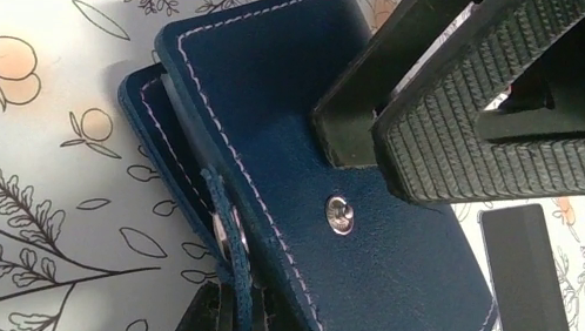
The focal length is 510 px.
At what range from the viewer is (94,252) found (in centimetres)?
9.5

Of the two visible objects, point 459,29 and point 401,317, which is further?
point 401,317

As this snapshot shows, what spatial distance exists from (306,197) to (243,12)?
43 millimetres

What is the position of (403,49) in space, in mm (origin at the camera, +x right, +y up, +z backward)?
(25, 27, -120)

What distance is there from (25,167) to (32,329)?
0.093ft

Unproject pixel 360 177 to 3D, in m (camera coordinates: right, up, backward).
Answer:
(0.016, -0.003, -0.126)

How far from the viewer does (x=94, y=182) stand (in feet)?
0.32

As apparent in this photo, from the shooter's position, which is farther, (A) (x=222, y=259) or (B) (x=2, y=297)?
(A) (x=222, y=259)

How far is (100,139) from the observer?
0.325 feet

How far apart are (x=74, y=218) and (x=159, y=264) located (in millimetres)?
20

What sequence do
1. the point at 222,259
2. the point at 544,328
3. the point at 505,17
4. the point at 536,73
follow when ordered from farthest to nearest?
the point at 544,328 → the point at 536,73 → the point at 222,259 → the point at 505,17

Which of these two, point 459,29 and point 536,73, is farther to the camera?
point 536,73

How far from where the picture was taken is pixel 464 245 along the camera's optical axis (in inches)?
6.01

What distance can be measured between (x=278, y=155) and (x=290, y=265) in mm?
23

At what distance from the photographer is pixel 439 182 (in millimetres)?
85

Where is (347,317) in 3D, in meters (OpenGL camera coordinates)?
(0.011, -0.031, -0.109)

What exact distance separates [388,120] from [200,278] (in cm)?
5.4

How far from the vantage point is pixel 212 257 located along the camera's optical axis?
0.369 feet

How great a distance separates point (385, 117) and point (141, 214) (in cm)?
5.3

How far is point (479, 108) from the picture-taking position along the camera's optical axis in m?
0.08

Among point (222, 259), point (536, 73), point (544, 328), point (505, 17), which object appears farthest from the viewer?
point (544, 328)

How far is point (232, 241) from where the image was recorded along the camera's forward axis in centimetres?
9.4

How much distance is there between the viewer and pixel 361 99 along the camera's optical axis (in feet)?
0.39
